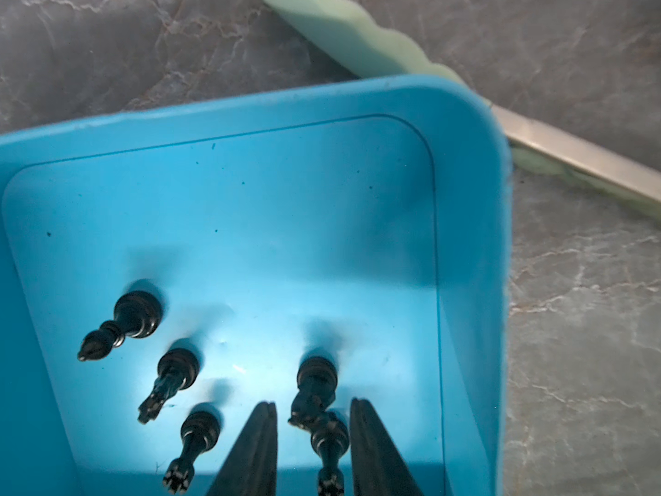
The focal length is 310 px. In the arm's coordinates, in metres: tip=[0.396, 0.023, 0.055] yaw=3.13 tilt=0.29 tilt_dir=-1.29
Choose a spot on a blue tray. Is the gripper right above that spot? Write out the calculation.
Blue tray: pixel (307, 214)
Where the gripper would land: (316, 343)
Gap right in the picture ≈ -0.004 m
Gap up in the picture ≈ 0.053 m
Picture right, in the arm's axes = (cos(yaw), sin(yaw)) = (cos(3.13), sin(3.13)) = (-1.000, 0.012)
Picture up, in the arm's axes = (-sin(yaw), cos(yaw)) = (-0.012, -1.000)
Move = gap right × picture right + gap up × picture up = -0.004 × (-1.000, 0.012) + 0.053 × (-0.012, -1.000) = (0.003, -0.053) m
New position = tip + move = (0.396, 0.023) + (0.003, -0.053) = (0.399, -0.030) m
Length of the move = √(0.003² + (-0.053)²) = 0.053 m
Lined up (within 0.02 m)? 0.053 ≥ 0.02, so no
